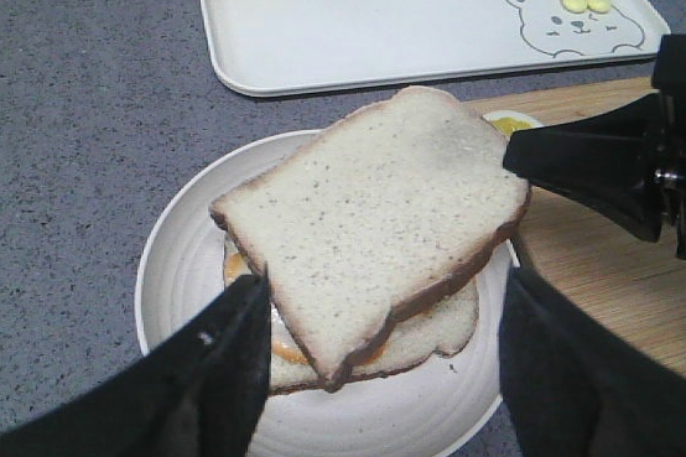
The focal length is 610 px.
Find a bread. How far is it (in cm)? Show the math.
Location: (380, 217)
Opposite edges: (327, 129), (437, 299)
Apparent span = sqrt((437 - 327)**2 + (299 - 129)**2) = 202 px
Real span ~ 10.1 cm
Depth = focal length * real span / apparent span = 610 * 10.1 / 202 = 30.5 cm
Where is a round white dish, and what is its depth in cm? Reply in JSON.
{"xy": [375, 431], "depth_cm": 29.0}
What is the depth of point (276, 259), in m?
0.275
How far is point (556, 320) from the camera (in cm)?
9.3
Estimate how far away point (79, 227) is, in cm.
33.8
